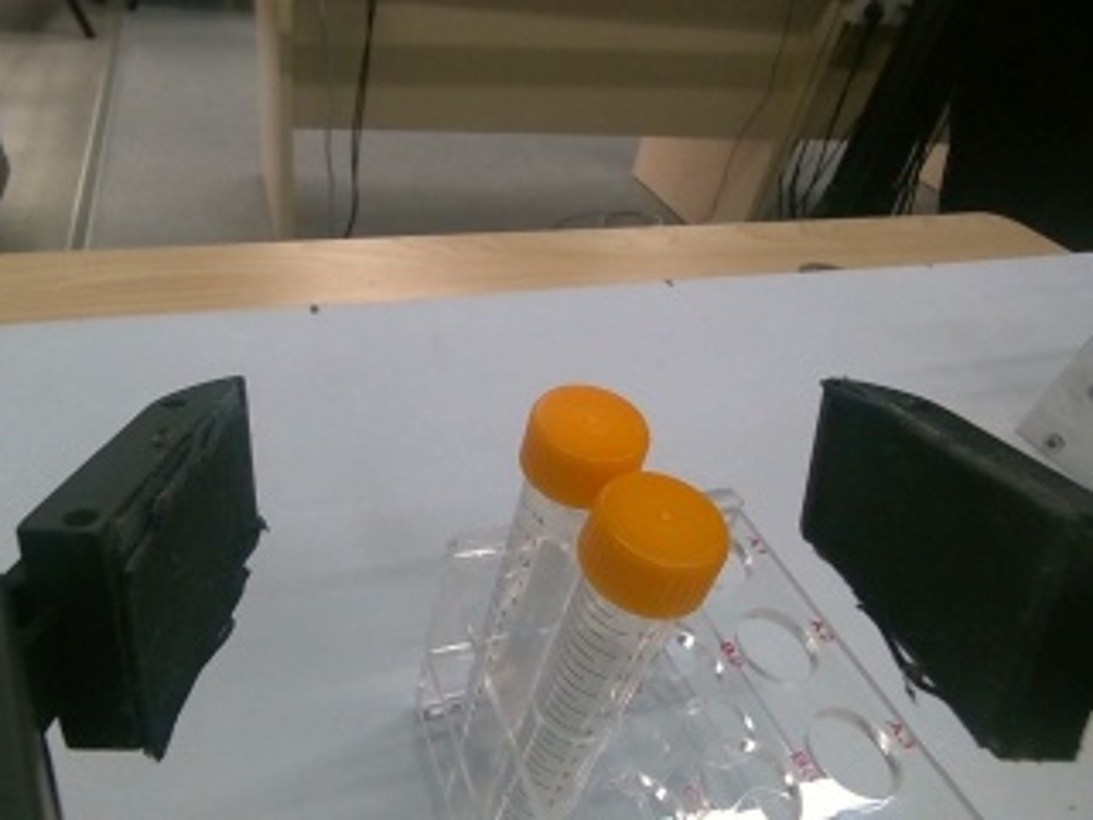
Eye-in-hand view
I'm about to grab the orange cap located at (x=654, y=538). How wide is it? The true width of the orange cap located at (x=654, y=538) is 20 millimetres.
